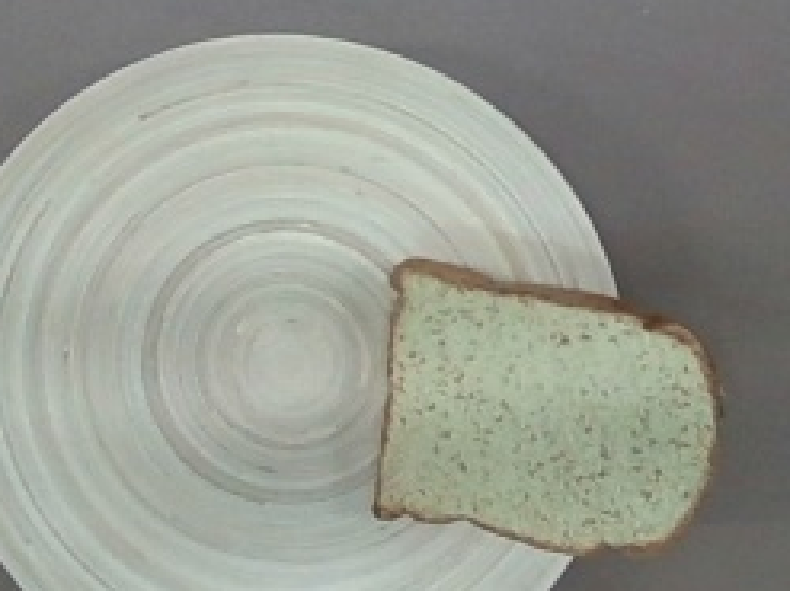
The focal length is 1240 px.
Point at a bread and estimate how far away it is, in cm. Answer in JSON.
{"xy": [548, 413], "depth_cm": 51.7}
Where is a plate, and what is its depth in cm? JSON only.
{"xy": [238, 506], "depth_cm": 56.7}
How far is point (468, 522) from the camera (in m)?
0.56
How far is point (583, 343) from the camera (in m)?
0.51
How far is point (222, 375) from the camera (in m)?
0.56
